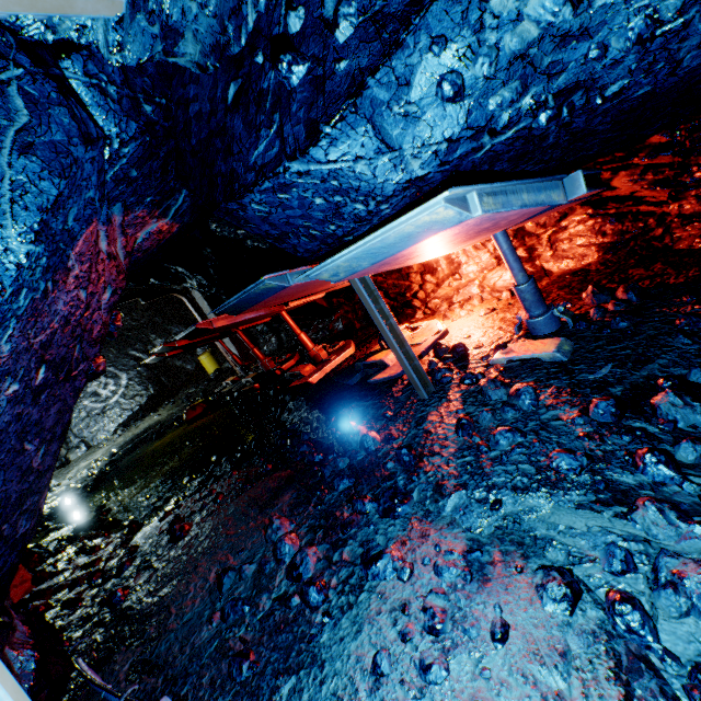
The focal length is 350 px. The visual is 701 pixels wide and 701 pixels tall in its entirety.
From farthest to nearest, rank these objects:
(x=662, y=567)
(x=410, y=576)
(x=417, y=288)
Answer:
1. (x=417, y=288)
2. (x=410, y=576)
3. (x=662, y=567)

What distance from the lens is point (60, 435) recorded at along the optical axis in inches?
101

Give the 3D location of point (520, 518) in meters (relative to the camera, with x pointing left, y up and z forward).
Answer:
(-1.22, -1.20, 2.51)

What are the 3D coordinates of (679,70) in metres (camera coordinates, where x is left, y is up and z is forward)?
(-1.69, 1.44, 1.80)

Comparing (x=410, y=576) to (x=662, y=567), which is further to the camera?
(x=410, y=576)

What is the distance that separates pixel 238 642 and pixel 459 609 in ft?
5.67

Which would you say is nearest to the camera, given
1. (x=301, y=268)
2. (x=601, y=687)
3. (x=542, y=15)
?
(x=542, y=15)

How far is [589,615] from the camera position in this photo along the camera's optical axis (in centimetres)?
184

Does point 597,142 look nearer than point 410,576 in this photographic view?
No

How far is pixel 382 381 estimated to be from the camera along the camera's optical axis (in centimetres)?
554

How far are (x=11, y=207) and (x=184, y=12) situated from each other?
127cm

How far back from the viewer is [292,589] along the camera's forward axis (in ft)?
9.37

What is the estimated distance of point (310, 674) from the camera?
216 cm

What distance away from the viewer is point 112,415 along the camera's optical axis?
14.8 m

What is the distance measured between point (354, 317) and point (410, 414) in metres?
6.34

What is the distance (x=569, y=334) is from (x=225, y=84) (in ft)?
13.4

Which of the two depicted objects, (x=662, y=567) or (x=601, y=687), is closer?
(x=601, y=687)

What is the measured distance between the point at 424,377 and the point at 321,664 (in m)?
2.98

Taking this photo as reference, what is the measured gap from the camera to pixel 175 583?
12.2ft

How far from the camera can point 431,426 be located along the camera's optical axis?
386 cm

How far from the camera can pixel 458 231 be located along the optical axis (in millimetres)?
2699

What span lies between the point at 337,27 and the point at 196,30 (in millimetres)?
962

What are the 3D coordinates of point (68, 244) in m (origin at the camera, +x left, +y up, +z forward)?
(1.53, 0.57, 1.90)
